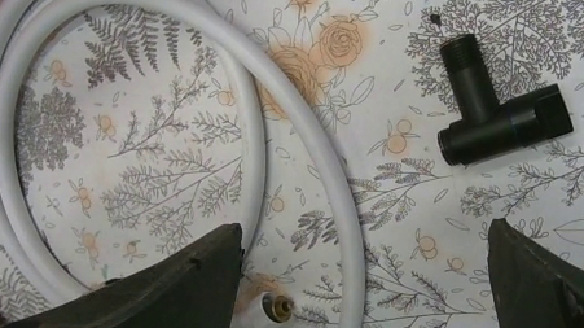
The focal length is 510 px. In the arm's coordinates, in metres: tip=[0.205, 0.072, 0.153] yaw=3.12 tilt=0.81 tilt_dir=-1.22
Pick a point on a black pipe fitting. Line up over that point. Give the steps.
Black pipe fitting: pixel (491, 130)
Spot straight below the gripper: (460, 173)
Gap right in the picture: about 0.019 m
Gap up in the picture: about 0.025 m
Picture right, in the arm's axes = (cos(yaw), sin(yaw)) = (cos(3.12), sin(3.12)) = (-1.000, 0.022)
Picture up, in the arm's axes = (-sin(yaw), cos(yaw)) = (-0.022, -1.000)
Move = gap right * picture right + gap up * picture up = 0.019 * (-1.000, 0.022) + 0.025 * (-0.022, -1.000) = (-0.020, -0.025) m
Goal = tip + move = (0.205, 0.072) + (-0.020, -0.025) = (0.185, 0.047) m
Length of the move = sqrt((-0.020)^2 + (-0.025)^2) = 0.032 m
Already lined up (within 0.02 m)? 0.032 >= 0.02, so no
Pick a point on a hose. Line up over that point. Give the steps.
Hose: pixel (25, 22)
Spot straight below the gripper: (460, 173)
Gap right in the picture: about -0.328 m
Gap up in the picture: about 0.099 m
Picture right, in the arm's axes = (cos(yaw), sin(yaw)) = (cos(3.12), sin(3.12)) = (-1.000, 0.022)
Picture up, in the arm's axes = (-sin(yaw), cos(yaw)) = (-0.022, -1.000)
Move = gap right * picture right + gap up * picture up = -0.328 * (-1.000, 0.022) + 0.099 * (-0.022, -1.000) = (0.326, -0.106) m
Goal = tip + move = (0.205, 0.072) + (0.326, -0.106) = (0.531, -0.034) m
Length of the move = sqrt(0.326^2 + (-0.106)^2) = 0.343 m
Already lined up (within 0.02 m)? 0.343 >= 0.02, so no
